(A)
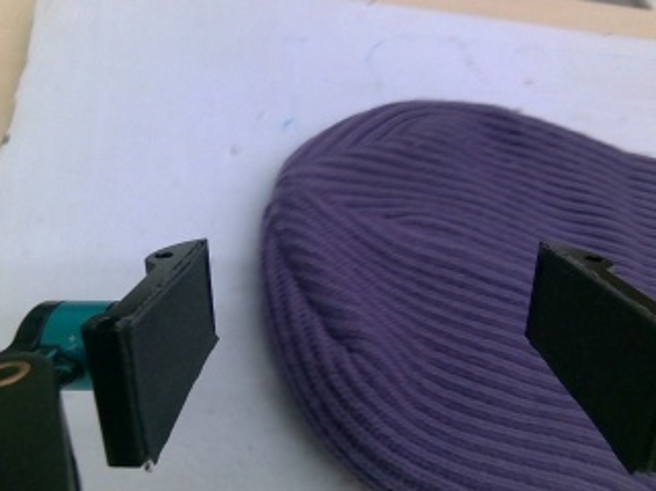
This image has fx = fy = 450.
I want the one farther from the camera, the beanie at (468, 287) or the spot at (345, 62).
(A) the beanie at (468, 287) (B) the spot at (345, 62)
B
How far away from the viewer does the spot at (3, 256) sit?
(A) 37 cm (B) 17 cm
B
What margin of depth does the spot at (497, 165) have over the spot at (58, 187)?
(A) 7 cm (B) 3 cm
B
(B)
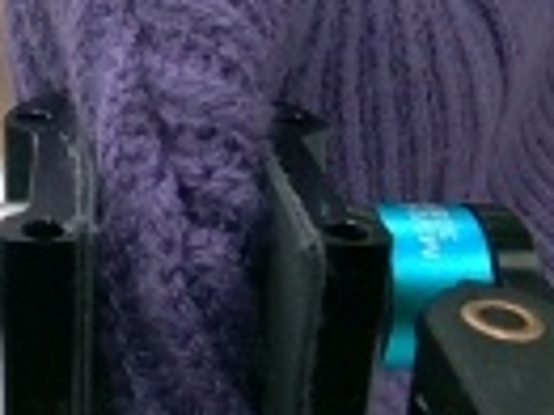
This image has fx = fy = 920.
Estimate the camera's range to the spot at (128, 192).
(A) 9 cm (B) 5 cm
A
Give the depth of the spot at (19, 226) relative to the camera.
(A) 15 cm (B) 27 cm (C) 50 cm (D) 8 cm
D
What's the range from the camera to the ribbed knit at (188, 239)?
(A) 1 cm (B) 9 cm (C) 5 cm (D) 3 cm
B
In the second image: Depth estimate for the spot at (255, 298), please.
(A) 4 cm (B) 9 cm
B
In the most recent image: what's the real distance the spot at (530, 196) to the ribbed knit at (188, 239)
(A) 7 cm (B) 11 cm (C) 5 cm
B
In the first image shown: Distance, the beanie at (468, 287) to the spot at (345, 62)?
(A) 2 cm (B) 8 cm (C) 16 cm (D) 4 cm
C
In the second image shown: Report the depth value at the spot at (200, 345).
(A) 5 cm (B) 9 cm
B
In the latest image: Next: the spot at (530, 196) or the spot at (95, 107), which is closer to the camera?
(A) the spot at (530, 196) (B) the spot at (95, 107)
B
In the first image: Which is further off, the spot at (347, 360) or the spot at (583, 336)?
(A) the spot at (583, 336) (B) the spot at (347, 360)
B
